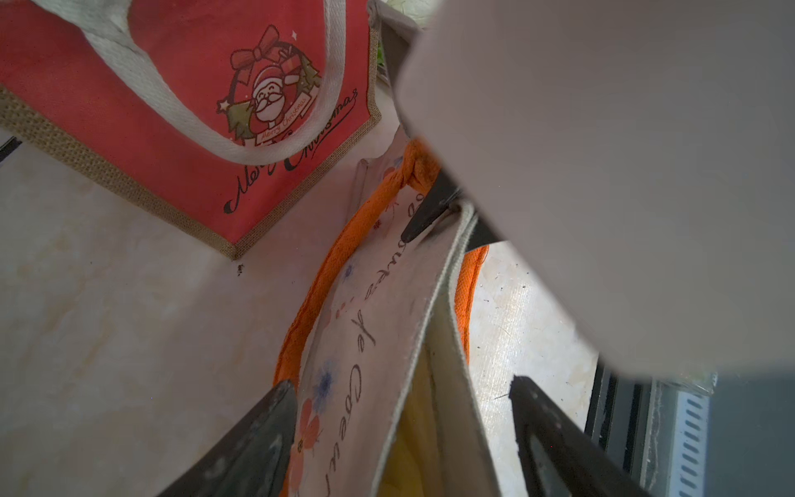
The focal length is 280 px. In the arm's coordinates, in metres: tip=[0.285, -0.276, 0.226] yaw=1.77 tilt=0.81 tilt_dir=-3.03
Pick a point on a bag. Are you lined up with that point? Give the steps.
Bag: pixel (205, 104)
Spot straight below the gripper: (383, 358)
Gap right in the picture ~ -0.133 m
Gap up in the picture ~ 0.165 m
Picture right, in the arm's axes = (cos(yaw), sin(yaw)) = (cos(1.77), sin(1.77)) = (-0.198, 0.980)
Picture up, in the arm's axes = (-sin(yaw), cos(yaw)) = (-0.980, -0.198)
Move = gap right * picture right + gap up * picture up = -0.133 * (-0.198, 0.980) + 0.165 * (-0.980, -0.198) = (-0.135, -0.163) m
Target = tip + move = (0.285, -0.276) + (-0.135, -0.163) = (0.150, -0.439) m
Distance to move = sqrt((-0.135)**2 + (-0.163)**2) = 0.212 m
Lined up (within 0.02 m)? 0.212 >= 0.02, so no
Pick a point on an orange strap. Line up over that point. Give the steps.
Orange strap: pixel (365, 218)
Spot straight below the gripper: (383, 358)
Gap right in the picture ~ -0.016 m
Gap up in the picture ~ 0.086 m
Picture right, in the arm's axes = (cos(yaw), sin(yaw)) = (cos(1.77), sin(1.77)) = (-0.198, 0.980)
Picture up, in the arm's axes = (-sin(yaw), cos(yaw)) = (-0.980, -0.198)
Move = gap right * picture right + gap up * picture up = -0.016 * (-0.198, 0.980) + 0.086 * (-0.980, -0.198) = (-0.081, -0.033) m
Target = tip + move = (0.285, -0.276) + (-0.081, -0.033) = (0.204, -0.309) m
Distance to move = sqrt((-0.081)**2 + (-0.033)**2) = 0.087 m
Lined up before moving (within 0.02 m)? 0.087 >= 0.02, so no
